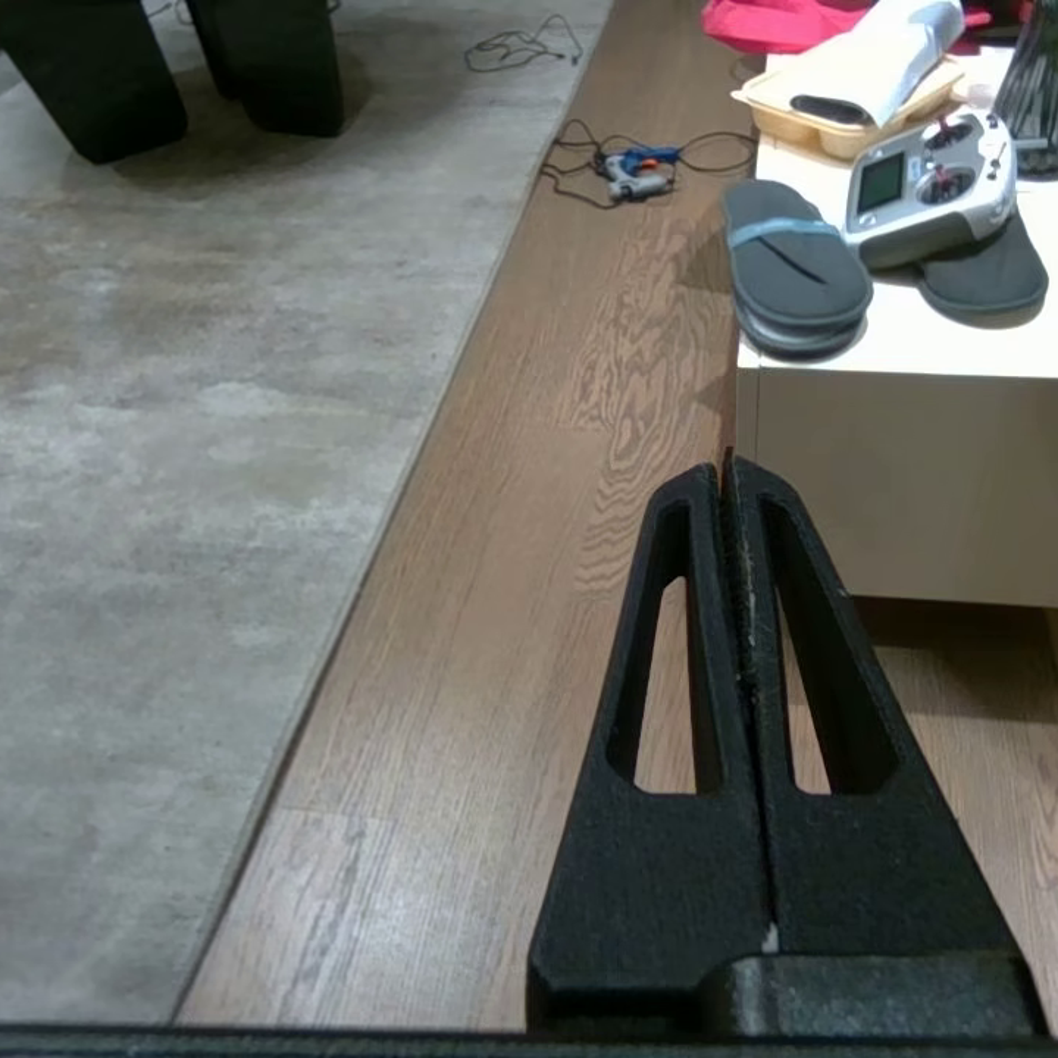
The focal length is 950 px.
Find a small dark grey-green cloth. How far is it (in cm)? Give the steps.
Position in the image: (801, 281)
Opposite edges: (732, 275), (858, 260)
Span in pixels = √((858 - 732)² + (275 - 260)²) = 127 px
Real span ≈ 11.2 cm
Distance = focal length · real span / span in pixels = 950 · 11.2 / 127 = 83.8 cm
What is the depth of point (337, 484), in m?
1.321
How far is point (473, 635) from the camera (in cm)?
113.5
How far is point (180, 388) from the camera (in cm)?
149.0
